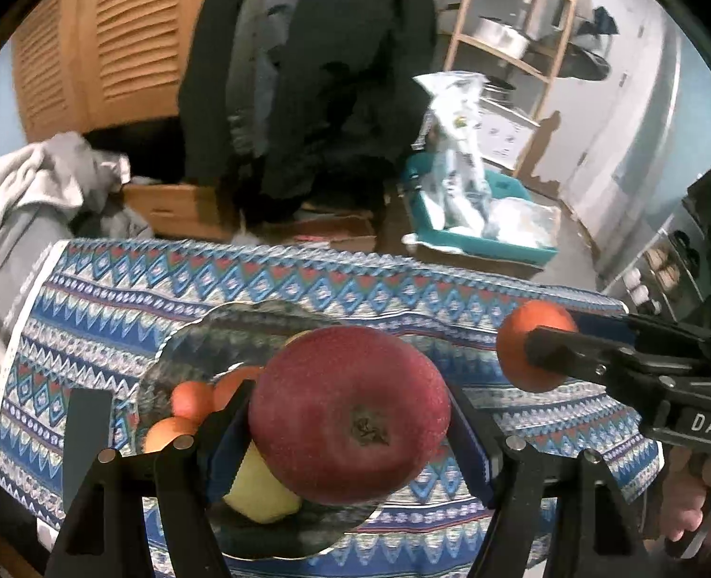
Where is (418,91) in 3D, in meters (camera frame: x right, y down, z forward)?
(0.112, -0.352, 0.420)

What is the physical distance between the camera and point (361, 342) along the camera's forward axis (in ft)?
0.291

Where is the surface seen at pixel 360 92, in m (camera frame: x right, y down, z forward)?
(0.011, -0.373, 0.460)

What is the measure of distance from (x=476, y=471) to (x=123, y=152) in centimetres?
102.6

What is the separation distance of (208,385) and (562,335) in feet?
0.915

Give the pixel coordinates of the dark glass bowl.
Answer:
[184, 347]

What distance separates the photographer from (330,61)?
0.332 m

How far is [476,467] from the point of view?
0.069m

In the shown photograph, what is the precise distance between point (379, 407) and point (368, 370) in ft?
0.037

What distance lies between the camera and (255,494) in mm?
164

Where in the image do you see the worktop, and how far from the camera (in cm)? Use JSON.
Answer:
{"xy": [113, 310], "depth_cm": 26.9}

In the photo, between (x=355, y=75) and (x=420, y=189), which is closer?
(x=355, y=75)

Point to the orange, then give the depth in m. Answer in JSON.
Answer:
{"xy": [515, 346], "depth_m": 0.124}

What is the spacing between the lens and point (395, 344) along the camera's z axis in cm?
9.2

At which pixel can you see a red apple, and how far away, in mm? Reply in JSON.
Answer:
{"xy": [350, 414], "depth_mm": 74}

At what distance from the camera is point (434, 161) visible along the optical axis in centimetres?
53.7

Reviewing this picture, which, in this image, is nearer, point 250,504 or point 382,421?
point 382,421

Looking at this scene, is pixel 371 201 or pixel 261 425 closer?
pixel 261 425

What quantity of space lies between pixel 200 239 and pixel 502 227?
80.8cm

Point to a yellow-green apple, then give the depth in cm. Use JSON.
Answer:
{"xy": [262, 490], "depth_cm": 16.7}

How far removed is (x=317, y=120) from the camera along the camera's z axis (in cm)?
42.3

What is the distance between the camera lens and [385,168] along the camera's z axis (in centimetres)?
56.9
